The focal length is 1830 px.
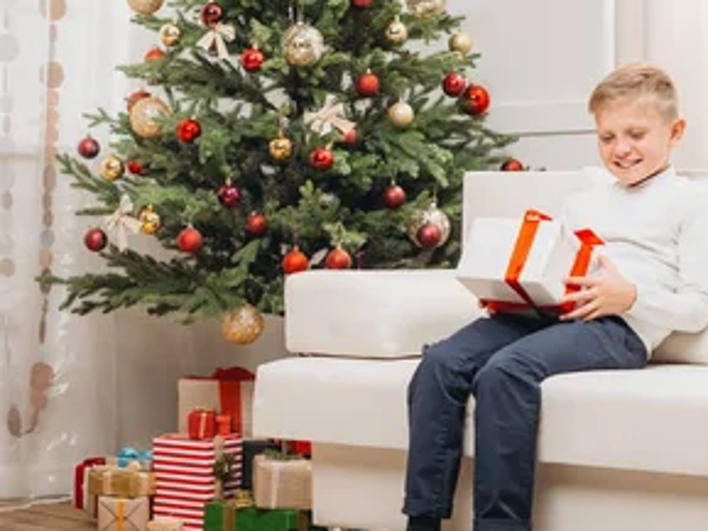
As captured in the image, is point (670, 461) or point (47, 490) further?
point (47, 490)

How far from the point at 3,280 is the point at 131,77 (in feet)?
2.01

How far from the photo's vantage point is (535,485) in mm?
2937

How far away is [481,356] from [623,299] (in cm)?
27

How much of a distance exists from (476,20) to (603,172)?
4.91ft

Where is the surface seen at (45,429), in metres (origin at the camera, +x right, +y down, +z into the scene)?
(-0.79, 0.42, 4.64)

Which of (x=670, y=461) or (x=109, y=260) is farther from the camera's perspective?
(x=109, y=260)

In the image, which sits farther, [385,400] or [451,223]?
[451,223]

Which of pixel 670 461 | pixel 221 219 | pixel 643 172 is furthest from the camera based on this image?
pixel 221 219

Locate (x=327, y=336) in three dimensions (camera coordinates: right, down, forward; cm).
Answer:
(-5, 13, 327)

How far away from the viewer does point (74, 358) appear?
4.72 meters

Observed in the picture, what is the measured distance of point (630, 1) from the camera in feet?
14.5

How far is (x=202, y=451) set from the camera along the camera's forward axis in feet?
13.5

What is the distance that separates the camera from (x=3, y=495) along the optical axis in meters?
4.62

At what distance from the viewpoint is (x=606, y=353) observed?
3039 mm

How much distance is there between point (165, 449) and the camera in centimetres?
416

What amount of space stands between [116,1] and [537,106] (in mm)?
1139

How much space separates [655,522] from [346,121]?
1.63 meters

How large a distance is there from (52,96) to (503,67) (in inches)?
46.2

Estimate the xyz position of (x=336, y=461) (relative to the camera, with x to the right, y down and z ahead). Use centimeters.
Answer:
(-3, 34, 321)

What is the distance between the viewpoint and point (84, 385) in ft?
15.6

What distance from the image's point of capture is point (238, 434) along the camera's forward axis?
4.34 m

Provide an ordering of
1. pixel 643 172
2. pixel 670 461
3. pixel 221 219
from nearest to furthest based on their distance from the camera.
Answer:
pixel 670 461 < pixel 643 172 < pixel 221 219
